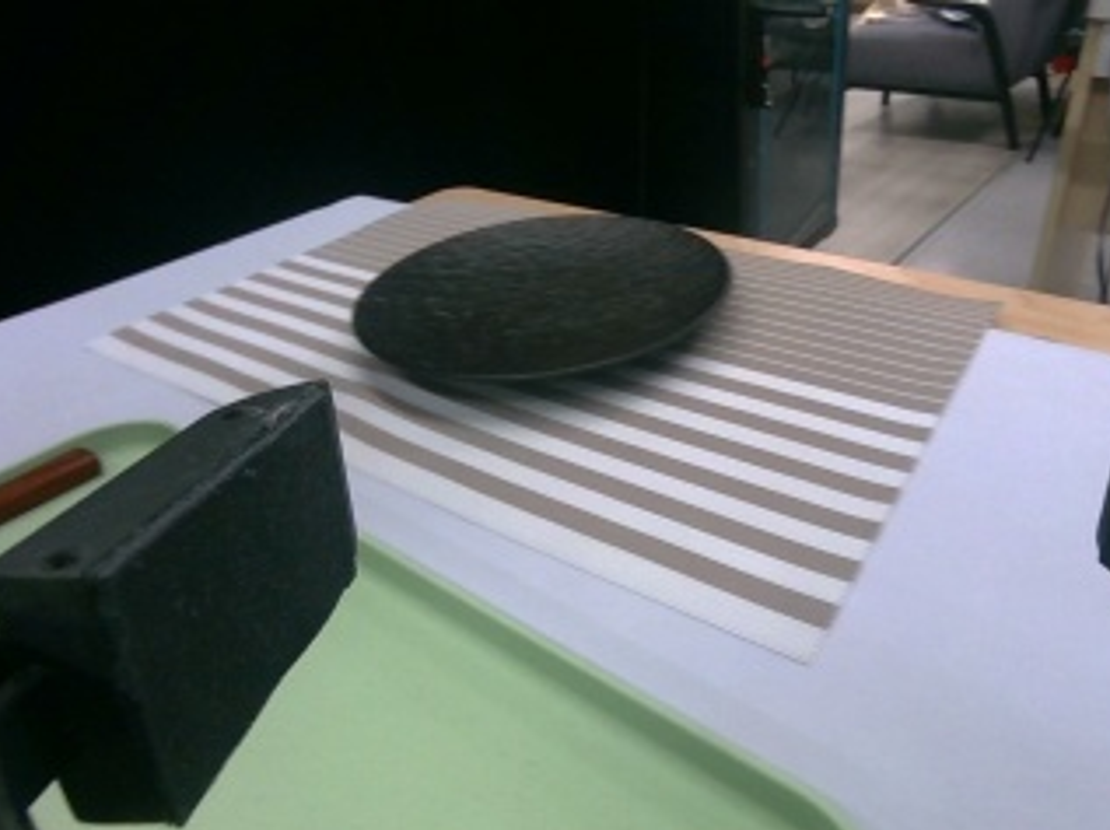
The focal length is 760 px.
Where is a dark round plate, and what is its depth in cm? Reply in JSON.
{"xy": [551, 295], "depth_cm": 44.6}
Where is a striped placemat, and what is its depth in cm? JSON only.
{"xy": [695, 471], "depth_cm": 31.7}
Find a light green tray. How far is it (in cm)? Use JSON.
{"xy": [442, 730], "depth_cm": 22.0}
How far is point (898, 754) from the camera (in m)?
0.210
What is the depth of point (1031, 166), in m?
2.844
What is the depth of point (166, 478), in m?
0.066
